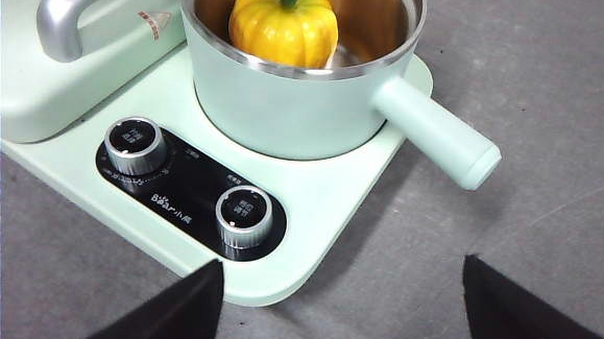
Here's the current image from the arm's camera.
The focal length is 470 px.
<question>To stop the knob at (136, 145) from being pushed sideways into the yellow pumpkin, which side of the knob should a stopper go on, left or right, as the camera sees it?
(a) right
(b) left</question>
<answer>(a) right</answer>
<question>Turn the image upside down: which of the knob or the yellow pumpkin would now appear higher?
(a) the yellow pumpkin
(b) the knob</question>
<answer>(b) the knob</answer>
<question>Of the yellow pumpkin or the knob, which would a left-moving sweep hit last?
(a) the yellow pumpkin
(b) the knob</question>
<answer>(b) the knob</answer>
